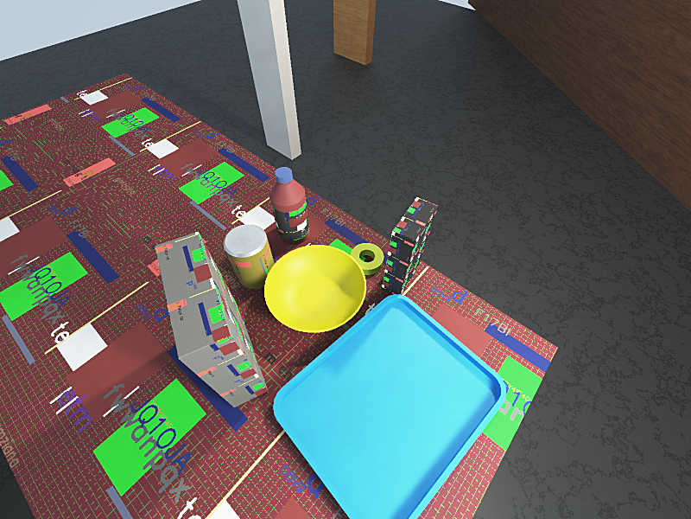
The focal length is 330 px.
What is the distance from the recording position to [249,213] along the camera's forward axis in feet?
2.487

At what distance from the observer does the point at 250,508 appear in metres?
0.442

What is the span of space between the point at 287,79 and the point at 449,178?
46.96 inches

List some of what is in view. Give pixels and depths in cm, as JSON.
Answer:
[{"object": "bottle", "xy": [289, 208], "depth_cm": 61.7}, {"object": "tray", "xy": [389, 410], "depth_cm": 51.2}, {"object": "box", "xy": [408, 246], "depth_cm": 50.9}, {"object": "bowl", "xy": [315, 288], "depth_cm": 63.8}]

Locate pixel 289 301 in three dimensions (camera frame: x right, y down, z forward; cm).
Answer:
(-10.4, 7.8, 61.8)

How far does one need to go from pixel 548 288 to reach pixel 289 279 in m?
1.607

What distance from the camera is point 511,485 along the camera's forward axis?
4.034ft

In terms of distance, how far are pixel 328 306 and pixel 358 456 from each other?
244 mm

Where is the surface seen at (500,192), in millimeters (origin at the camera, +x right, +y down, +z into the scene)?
(1008, -435, 2160)

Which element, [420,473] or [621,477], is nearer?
[420,473]

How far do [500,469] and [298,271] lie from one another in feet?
3.928

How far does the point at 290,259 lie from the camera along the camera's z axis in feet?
2.091

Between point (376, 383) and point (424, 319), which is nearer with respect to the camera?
point (376, 383)

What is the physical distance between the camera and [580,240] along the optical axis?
6.317 feet

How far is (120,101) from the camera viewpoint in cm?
103.1

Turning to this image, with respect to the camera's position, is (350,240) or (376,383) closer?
(376,383)

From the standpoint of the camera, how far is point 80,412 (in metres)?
0.509

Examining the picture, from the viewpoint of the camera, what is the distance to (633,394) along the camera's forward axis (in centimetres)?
142.4
